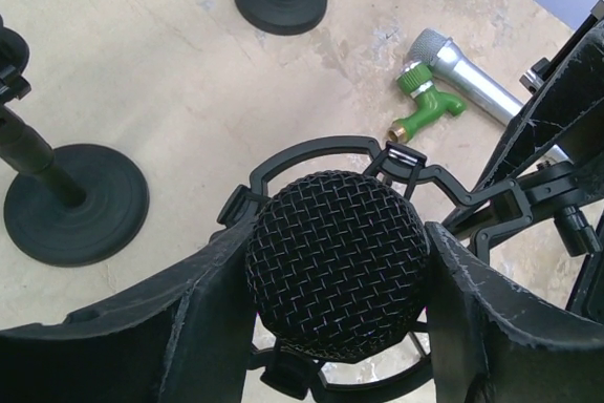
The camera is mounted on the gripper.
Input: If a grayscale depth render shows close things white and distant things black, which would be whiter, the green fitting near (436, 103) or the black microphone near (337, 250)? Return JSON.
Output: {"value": "the black microphone"}
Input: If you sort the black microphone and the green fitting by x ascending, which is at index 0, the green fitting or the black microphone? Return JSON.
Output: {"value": "the black microphone"}
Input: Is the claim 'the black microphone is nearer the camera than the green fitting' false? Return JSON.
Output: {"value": "no"}
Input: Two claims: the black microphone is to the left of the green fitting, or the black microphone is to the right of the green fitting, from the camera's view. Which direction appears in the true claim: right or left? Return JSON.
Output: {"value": "left"}
